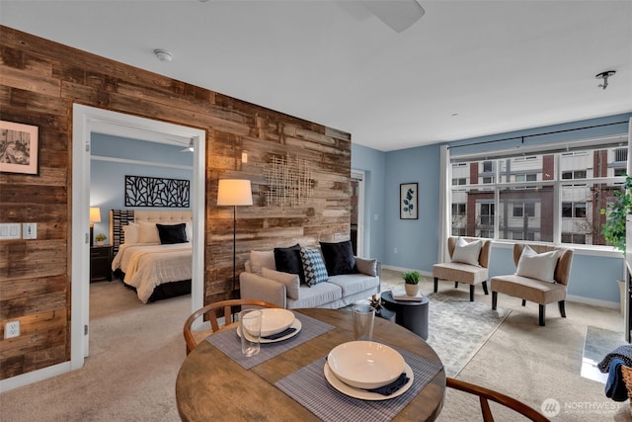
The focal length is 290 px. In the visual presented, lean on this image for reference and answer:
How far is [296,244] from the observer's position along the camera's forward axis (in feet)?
13.0

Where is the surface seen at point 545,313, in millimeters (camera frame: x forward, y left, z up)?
(3576, -2835, -1268)

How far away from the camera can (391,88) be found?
3068 mm

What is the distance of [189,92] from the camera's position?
2.98m

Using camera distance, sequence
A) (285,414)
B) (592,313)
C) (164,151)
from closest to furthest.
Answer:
(285,414) → (592,313) → (164,151)

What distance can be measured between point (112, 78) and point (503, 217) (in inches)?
223

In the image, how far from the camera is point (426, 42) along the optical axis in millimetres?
2223

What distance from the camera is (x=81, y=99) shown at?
235 cm

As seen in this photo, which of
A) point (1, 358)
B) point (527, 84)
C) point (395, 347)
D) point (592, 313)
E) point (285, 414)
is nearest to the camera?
point (285, 414)

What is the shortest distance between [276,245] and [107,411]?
230 cm

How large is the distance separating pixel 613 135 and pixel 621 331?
2492 millimetres

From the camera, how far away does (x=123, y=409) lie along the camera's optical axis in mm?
1869

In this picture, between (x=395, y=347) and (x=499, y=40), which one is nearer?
(x=395, y=347)

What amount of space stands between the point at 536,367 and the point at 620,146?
132 inches

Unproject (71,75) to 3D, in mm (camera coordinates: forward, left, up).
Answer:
(2309, 1948, 1079)

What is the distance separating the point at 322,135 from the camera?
4461mm

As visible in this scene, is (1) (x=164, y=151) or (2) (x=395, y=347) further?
(1) (x=164, y=151)

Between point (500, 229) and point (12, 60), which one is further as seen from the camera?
point (500, 229)

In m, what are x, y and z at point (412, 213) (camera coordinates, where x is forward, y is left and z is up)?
(5.87, -1.95, -0.06)

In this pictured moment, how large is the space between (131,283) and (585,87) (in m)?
5.97

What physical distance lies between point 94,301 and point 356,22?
457 cm

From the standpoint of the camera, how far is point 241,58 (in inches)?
98.0

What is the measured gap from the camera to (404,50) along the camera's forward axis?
92.5 inches
